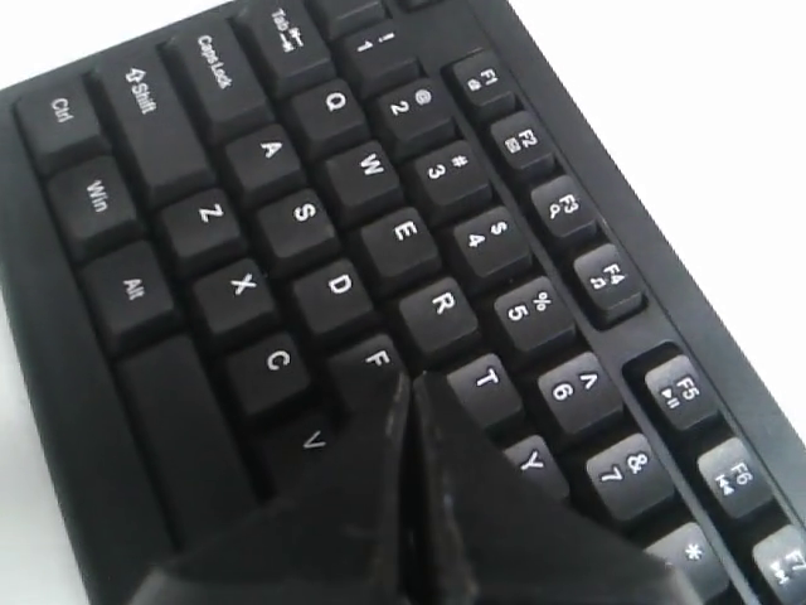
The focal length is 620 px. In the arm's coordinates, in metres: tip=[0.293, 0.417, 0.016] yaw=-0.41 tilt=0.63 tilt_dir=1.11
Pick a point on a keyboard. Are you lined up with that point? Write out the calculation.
Keyboard: pixel (304, 214)
Going straight down, the gripper lands at: (407, 452)
Gap right in the picture: about -0.025 m
Gap up in the picture: about 0.051 m
Picture right, in the arm's axes = (cos(yaw), sin(yaw)) = (cos(-0.41), sin(-0.41)) = (0.917, -0.399)
Picture up, in the arm's axes = (-sin(yaw), cos(yaw)) = (0.399, 0.917)
Move = gap right * picture right + gap up * picture up = -0.025 * (0.917, -0.399) + 0.051 * (0.399, 0.917) = (-0.003, 0.057) m
New position = tip + move = (0.293, 0.417) + (-0.003, 0.057) = (0.290, 0.474) m
Distance to move = sqrt((-0.003)^2 + 0.057^2) = 0.057 m
Lined up (within 0.02 m)? 0.057 >= 0.02, so no
